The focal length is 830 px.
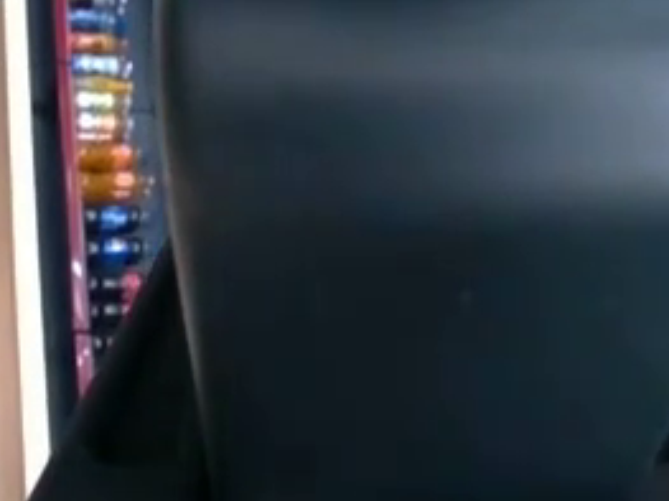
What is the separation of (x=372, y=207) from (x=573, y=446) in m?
0.030

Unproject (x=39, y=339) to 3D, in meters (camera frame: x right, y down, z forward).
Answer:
(-0.238, 0.072, 0.663)

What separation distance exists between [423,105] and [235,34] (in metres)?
0.011

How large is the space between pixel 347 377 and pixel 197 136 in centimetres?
2.1

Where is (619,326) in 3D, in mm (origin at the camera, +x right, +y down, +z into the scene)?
(19, 5, 54)

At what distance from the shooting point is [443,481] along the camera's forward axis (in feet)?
0.222

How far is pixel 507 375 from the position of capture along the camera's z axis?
0.189 ft

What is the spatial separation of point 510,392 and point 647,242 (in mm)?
15

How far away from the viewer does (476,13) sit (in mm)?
45

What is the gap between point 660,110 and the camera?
47 millimetres

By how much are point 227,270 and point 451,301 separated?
0.014 m

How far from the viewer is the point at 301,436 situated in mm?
63

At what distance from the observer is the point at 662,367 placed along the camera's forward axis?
58 mm

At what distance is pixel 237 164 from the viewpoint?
46 millimetres

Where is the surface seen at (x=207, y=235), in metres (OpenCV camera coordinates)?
(-0.008, -0.001, 0.049)

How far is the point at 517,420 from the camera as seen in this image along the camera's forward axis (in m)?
0.062

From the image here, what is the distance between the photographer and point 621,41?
0.150ft
